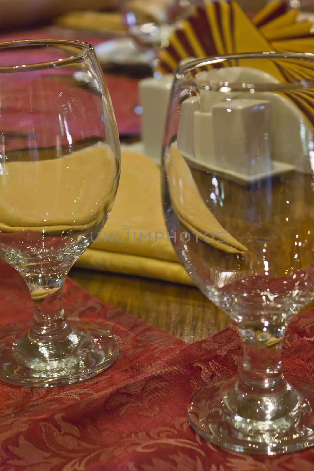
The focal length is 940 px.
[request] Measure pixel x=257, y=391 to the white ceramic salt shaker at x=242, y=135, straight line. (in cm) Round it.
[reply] 25 cm
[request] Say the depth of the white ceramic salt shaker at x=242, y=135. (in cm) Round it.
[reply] 80 cm
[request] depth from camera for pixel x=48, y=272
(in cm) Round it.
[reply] 102 cm
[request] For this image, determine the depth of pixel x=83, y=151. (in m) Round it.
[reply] 0.97 m
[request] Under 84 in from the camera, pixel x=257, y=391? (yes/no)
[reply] yes
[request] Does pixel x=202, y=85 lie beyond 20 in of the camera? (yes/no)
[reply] yes
